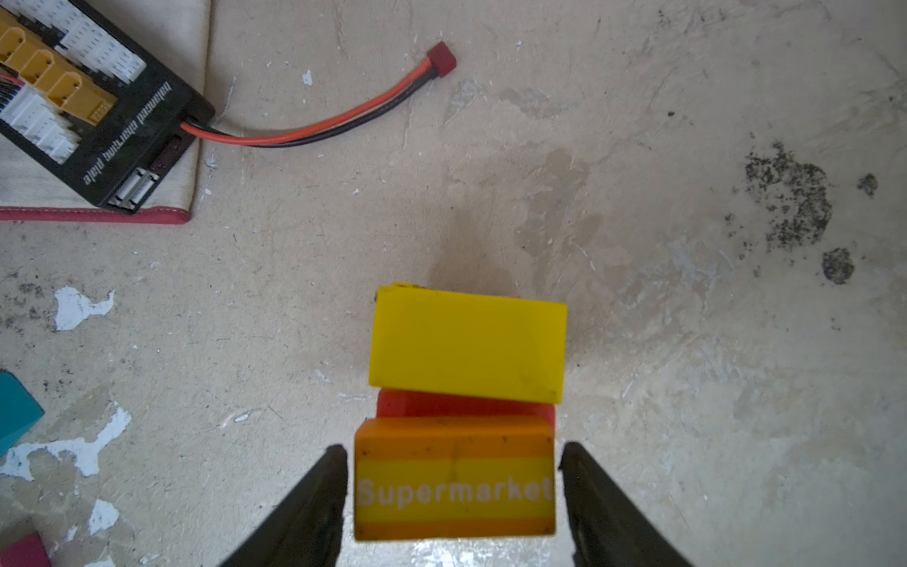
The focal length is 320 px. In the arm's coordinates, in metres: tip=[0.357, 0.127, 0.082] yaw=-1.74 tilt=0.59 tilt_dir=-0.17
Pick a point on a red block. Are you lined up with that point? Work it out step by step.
Red block: pixel (466, 405)
Spot straight below the gripper: (448, 464)
Offset right in the image ≈ 0.006 m
Offset up in the image ≈ 0.015 m
Image right, in the arm's axes = (cos(yaw), sin(yaw)) = (cos(-1.74), sin(-1.74)) = (-0.168, -0.986)
Image up, in the arm's axes = (-sin(yaw), cos(yaw)) = (0.986, -0.168)
Move = offset right × image right + offset up × image up = 0.006 × (-0.168, -0.986) + 0.015 × (0.986, -0.168) = (0.014, -0.008) m
Goal = tip + move = (0.357, 0.127) + (0.014, -0.008) = (0.371, 0.119) m
Length of the move = √(0.014² + (-0.008)²) = 0.016 m
Lined up (within 0.02 m)? 0.016 < 0.02, so yes
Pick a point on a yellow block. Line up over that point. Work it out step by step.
Yellow block: pixel (466, 343)
Spot straight below the gripper: (448, 464)
Offset right in the image ≈ 0.005 m
Offset up in the image ≈ 0.033 m
Image right, in the arm's axes = (cos(yaw), sin(yaw)) = (cos(-1.74), sin(-1.74)) = (-0.168, -0.986)
Image up, in the arm's axes = (-sin(yaw), cos(yaw)) = (0.986, -0.168)
Move = offset right × image right + offset up × image up = 0.005 × (-0.168, -0.986) + 0.033 × (0.986, -0.168) = (0.032, -0.010) m
Goal = tip + move = (0.357, 0.127) + (0.032, -0.010) = (0.389, 0.117) m
Length of the move = √(0.032² + (-0.010)²) = 0.034 m
Lined up before the move (within 0.02 m)? 0.034 ≥ 0.02, so no
